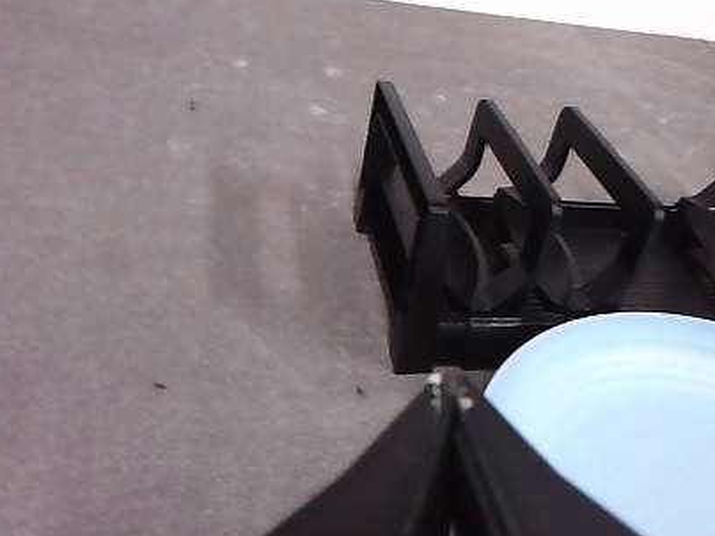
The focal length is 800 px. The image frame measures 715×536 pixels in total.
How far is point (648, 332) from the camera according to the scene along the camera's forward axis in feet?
1.109

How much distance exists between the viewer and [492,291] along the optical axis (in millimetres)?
337

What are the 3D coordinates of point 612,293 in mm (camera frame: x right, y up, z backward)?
(111, -11, -343)

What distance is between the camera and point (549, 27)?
75.2cm

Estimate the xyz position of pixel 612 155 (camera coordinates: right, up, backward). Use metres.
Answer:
(0.116, 0.051, -0.355)

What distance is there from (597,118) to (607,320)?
0.298 m

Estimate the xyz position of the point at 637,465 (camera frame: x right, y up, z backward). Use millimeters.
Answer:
(107, -76, -303)

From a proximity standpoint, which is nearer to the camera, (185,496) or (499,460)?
(499,460)

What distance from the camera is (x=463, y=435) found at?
10.7 cm

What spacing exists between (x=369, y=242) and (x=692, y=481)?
0.191 meters

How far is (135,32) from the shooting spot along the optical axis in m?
0.593

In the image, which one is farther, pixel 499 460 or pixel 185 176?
pixel 185 176

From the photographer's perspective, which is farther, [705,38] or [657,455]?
[705,38]

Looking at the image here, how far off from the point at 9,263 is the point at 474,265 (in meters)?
0.198

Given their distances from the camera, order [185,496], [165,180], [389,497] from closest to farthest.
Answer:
[389,497] < [185,496] < [165,180]

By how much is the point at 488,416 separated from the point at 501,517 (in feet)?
0.089

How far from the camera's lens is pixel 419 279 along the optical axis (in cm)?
31.3

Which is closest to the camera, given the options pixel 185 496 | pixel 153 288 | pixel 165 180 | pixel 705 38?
pixel 185 496

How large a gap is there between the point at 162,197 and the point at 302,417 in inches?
6.40

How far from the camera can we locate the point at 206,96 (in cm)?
52.4

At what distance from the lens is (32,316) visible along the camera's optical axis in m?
0.335

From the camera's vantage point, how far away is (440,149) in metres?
0.510

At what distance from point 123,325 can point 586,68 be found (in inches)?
18.94
